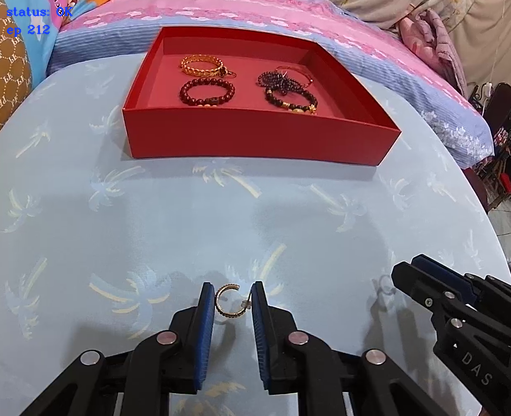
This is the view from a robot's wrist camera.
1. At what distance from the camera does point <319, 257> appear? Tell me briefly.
Estimated at 0.171 m.
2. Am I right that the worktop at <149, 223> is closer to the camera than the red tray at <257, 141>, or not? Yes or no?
Yes
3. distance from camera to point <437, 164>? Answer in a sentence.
That's 0.295 m.
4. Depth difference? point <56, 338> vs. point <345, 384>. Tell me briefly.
0.038 m, approximately.
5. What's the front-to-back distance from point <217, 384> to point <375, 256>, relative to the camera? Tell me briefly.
Something like 0.070 m.
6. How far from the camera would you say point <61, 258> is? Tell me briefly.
Roughly 0.130 m.
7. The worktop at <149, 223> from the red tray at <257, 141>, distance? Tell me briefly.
~0.103 m
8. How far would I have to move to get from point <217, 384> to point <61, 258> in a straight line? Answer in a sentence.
They're about 0.127 m apart.
